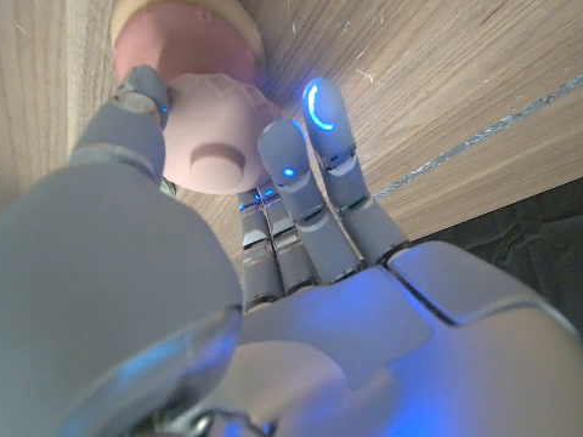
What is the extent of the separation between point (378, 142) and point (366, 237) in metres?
0.211

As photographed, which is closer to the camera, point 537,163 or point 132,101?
point 132,101

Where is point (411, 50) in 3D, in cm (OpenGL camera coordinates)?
(8.7, 11.2, -19.8)

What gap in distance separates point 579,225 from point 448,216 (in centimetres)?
17.2

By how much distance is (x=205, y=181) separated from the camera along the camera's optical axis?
0.440 feet

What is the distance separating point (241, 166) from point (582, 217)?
0.528 metres

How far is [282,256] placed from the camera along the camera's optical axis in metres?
0.126

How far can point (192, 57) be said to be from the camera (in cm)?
14.3

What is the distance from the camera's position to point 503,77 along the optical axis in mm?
226

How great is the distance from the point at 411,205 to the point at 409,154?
144mm

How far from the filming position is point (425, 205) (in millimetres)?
442

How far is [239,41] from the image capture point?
15.5 centimetres

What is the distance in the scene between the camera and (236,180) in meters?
0.135

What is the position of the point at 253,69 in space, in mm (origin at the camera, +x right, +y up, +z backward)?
(-23, 82, -165)

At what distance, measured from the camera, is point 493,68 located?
218 mm

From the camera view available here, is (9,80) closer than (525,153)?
Yes

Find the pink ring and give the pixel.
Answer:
(211,148)

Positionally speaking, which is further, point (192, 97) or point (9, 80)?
point (9, 80)
